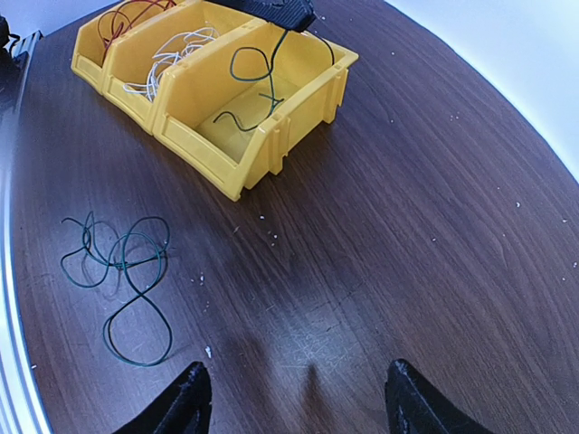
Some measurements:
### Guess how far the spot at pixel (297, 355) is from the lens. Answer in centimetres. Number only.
22.1

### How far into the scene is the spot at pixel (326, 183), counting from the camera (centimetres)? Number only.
29.2

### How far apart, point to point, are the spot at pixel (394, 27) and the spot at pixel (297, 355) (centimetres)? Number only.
52.0

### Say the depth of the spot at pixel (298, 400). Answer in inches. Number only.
8.1

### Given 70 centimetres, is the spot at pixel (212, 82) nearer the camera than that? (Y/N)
Y

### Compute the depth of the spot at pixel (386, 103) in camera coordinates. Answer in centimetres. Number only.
35.0

